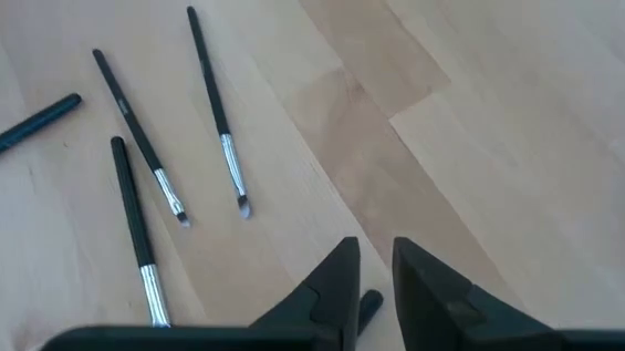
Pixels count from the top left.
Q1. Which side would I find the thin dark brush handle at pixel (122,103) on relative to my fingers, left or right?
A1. left

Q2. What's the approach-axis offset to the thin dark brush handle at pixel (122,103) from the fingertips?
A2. 13.5 cm

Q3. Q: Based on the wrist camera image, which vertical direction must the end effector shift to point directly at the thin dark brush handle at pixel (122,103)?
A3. up

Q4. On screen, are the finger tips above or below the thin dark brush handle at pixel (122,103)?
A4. below

